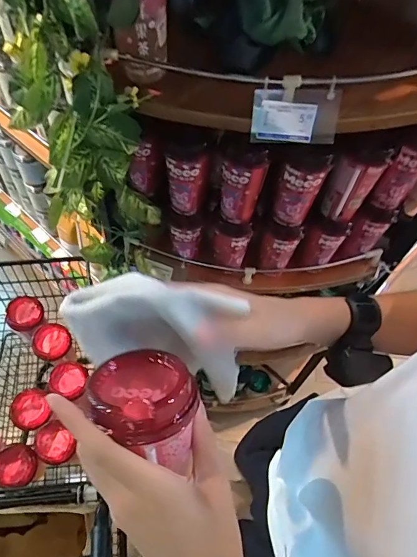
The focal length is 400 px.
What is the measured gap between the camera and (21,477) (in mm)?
661

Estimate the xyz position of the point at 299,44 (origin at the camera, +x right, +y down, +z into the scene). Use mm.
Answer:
(113, -298, 595)

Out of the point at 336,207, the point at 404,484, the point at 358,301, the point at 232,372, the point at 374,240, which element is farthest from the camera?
the point at 374,240

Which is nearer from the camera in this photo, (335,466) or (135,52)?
(335,466)

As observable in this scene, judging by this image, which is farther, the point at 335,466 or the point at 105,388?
the point at 335,466

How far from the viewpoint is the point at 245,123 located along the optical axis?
54.5cm

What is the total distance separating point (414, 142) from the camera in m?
0.63

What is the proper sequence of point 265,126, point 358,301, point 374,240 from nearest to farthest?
1. point 358,301
2. point 265,126
3. point 374,240

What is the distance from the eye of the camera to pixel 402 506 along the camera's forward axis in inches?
11.03

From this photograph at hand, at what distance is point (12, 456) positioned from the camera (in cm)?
68.4

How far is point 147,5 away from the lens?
0.50 metres

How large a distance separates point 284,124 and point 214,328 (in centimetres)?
31.8

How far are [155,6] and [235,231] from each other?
339 mm

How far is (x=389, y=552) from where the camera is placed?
279 millimetres

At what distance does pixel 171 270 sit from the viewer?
821 millimetres

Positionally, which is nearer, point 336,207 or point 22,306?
point 336,207

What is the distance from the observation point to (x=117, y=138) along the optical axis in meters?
0.61

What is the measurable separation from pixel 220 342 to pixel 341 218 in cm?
47.4

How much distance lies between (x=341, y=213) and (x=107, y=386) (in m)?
0.55

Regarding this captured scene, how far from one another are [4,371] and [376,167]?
34.55 inches

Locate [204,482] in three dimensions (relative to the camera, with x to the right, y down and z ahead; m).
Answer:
(-0.004, 0.144, 0.263)

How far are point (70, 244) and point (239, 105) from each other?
0.78 m

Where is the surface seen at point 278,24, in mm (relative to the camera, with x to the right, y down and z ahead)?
(82, -310, 569)
